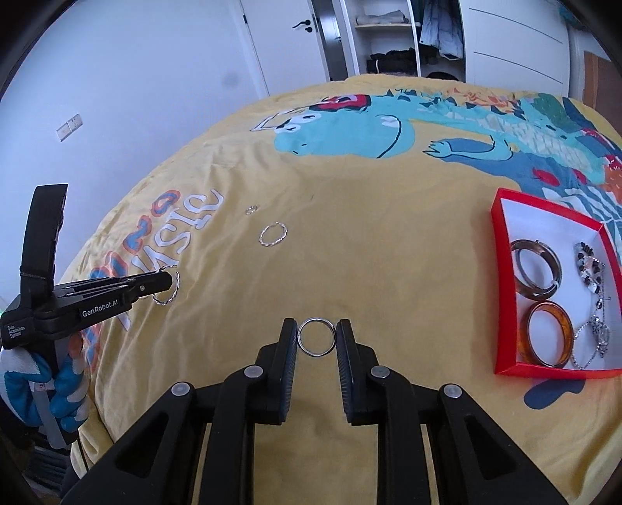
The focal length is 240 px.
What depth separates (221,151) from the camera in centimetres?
53.2

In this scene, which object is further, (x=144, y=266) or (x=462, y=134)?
(x=462, y=134)

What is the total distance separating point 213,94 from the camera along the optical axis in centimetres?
149.8

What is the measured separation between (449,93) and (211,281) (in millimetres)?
928

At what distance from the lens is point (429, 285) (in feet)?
0.689

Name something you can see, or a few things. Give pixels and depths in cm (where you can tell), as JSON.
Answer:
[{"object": "necklace", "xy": [595, 330]}, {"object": "bedspread", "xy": [389, 272], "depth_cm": 23.0}, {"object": "red jewelry box", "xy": [502, 280], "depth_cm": 18.0}, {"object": "plain silver ring", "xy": [316, 337]}, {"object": "hoop earring", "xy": [171, 297]}]

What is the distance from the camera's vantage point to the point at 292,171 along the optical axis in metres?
0.383

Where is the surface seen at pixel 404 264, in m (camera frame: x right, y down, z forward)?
(0.089, -0.001, 0.231)

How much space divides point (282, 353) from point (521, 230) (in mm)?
301

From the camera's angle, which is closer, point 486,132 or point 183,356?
point 183,356

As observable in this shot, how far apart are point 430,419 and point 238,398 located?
0.064 metres

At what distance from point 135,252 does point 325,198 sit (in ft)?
1.121

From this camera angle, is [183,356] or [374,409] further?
[183,356]

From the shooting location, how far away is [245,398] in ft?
0.212

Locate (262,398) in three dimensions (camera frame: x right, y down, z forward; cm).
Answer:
(-1.8, 4.5, 6.9)

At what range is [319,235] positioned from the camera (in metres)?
0.282

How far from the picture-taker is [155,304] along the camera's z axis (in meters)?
0.256

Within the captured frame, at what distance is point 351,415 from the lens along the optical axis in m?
0.066
